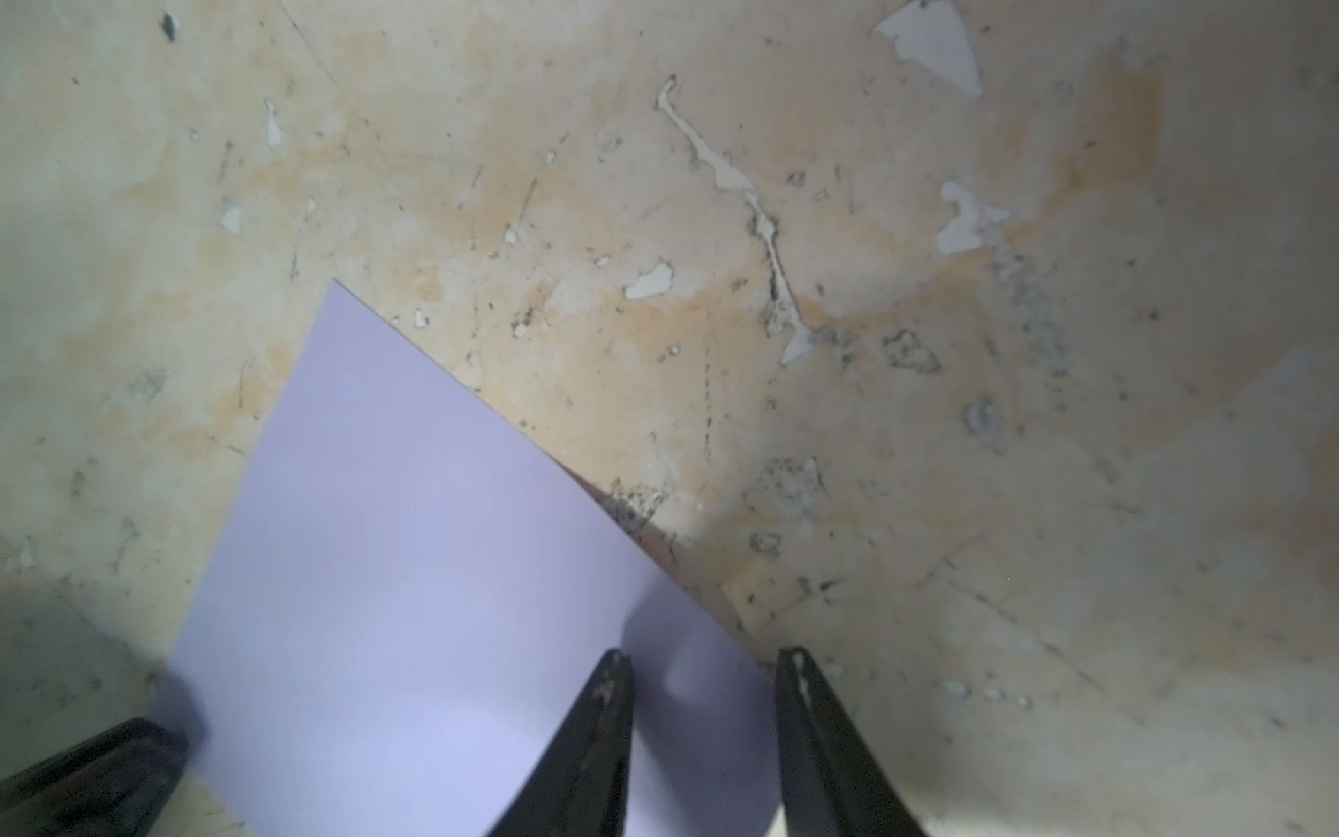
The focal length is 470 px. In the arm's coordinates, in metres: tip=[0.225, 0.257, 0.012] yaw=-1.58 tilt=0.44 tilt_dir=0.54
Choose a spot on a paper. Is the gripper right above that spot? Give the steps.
Paper: at (406, 579)
Spot straight below the gripper: (699, 659)
Error right in the picture ≈ -0.074 m
Error up in the picture ≈ 0.008 m
Picture right, in the arm's axes = (cos(yaw), sin(yaw)) = (cos(-1.58), sin(-1.58)) = (-0.009, -1.000)
Picture up, in the arm's axes = (-sin(yaw), cos(yaw)) = (1.000, -0.009)
Move = error right × picture right + error up × picture up = -0.074 × (-0.009, -1.000) + 0.008 × (1.000, -0.009) = (0.009, 0.074) m
Goal = tip + move = (0.225, 0.257) + (0.009, 0.074) = (0.234, 0.331) m
Length of the move = √(0.009² + 0.074²) = 0.075 m
Lined up (within 0.02 m)? 0.075 ≥ 0.02, so no
